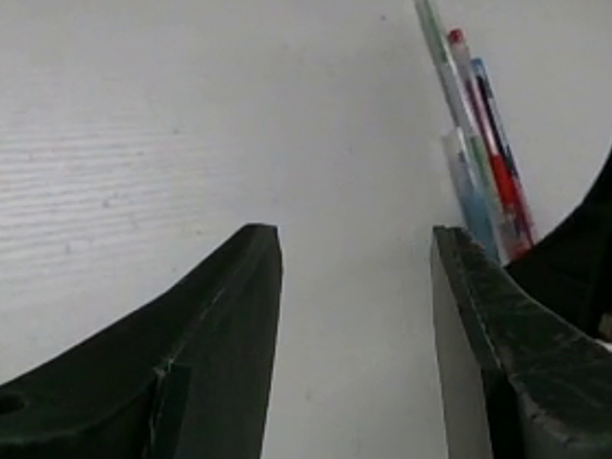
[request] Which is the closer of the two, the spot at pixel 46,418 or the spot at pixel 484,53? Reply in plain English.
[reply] It looks like the spot at pixel 46,418 is nearer.
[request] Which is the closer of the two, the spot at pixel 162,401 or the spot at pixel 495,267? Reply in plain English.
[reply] It looks like the spot at pixel 162,401 is nearer.
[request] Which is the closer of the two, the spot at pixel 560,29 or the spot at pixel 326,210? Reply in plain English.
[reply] It looks like the spot at pixel 326,210 is nearer.
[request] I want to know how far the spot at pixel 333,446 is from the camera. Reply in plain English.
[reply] About 15.3 in.
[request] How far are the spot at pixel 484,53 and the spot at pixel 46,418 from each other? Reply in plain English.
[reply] roughly 19.6 in
